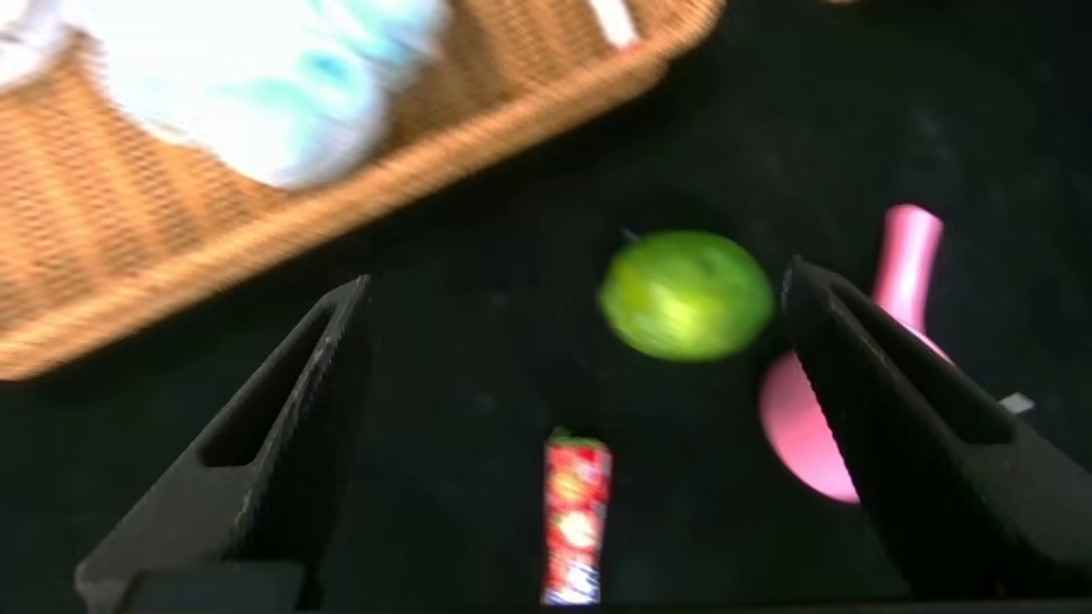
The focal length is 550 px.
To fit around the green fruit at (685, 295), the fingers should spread 8.5 cm.
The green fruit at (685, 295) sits 25.2 cm from the camera.
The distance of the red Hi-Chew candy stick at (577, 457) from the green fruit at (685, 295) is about 10.8 cm.
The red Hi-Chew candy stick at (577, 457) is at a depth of 29.7 cm.
